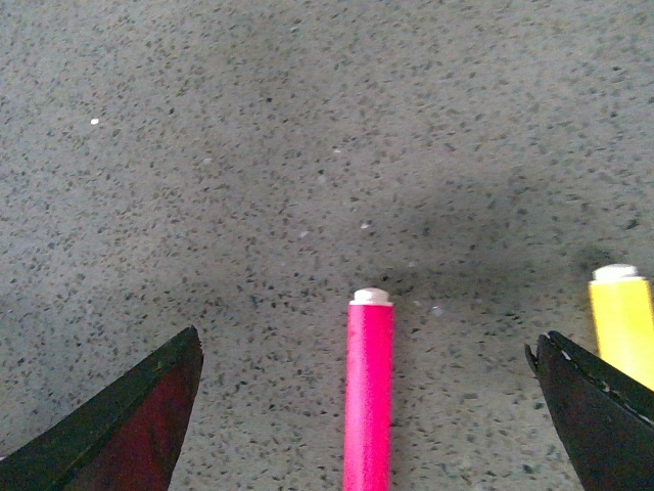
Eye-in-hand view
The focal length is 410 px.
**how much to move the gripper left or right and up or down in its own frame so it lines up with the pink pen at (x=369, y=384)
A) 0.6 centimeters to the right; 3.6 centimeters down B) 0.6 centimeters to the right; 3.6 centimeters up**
A)

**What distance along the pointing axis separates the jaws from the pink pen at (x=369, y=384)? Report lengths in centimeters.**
1.9 centimeters

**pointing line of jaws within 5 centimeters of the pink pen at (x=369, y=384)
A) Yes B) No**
A)

